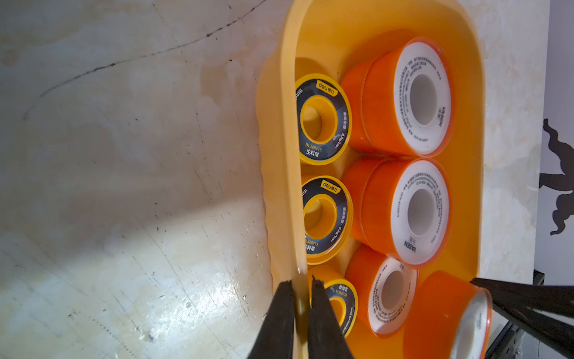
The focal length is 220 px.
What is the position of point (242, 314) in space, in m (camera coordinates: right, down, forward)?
(-0.029, 0.083, 0.146)

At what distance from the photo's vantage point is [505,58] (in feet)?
0.965

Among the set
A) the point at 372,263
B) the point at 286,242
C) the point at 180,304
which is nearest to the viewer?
the point at 286,242

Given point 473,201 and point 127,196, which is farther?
point 473,201

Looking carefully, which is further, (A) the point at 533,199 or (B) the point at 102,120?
(A) the point at 533,199

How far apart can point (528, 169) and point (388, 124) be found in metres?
0.476

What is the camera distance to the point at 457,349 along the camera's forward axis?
0.435 ft

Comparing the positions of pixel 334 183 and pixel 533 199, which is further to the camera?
pixel 533 199

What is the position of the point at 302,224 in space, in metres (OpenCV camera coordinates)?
(0.006, 0.016, 0.083)

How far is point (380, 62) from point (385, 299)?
170 mm

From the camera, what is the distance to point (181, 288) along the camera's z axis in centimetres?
12.7

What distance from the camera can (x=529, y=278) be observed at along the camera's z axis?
1.499 feet

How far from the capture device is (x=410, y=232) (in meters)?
0.144

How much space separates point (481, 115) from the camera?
5.90 inches

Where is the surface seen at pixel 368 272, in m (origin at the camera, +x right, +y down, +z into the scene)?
(0.065, 0.068, 0.169)

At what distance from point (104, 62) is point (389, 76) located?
14.5 centimetres

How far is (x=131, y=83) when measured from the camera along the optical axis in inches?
4.16

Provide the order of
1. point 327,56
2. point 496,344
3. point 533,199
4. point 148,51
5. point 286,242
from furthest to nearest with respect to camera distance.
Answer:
point 533,199
point 496,344
point 327,56
point 148,51
point 286,242

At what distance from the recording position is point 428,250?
0.152 meters

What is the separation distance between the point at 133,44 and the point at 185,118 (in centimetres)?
3.7

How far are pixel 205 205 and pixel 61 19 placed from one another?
0.096 m

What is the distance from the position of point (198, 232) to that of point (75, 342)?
0.218 feet

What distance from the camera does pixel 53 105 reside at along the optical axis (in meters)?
0.095
